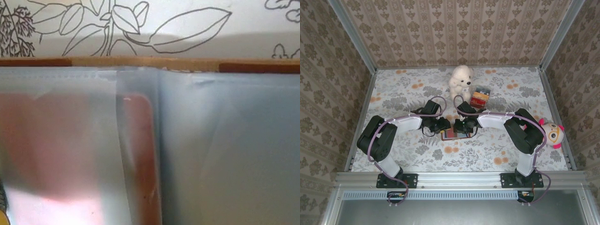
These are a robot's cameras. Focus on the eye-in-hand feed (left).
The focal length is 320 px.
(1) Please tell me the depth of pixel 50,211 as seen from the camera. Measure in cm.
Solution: 10.5 cm
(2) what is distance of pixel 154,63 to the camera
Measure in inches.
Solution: 3.2 in
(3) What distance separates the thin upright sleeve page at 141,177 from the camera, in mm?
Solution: 85 mm
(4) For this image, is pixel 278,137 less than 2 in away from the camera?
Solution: No
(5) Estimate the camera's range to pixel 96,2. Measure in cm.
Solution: 8.6 cm
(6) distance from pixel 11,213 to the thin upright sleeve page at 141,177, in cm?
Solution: 5.9 cm
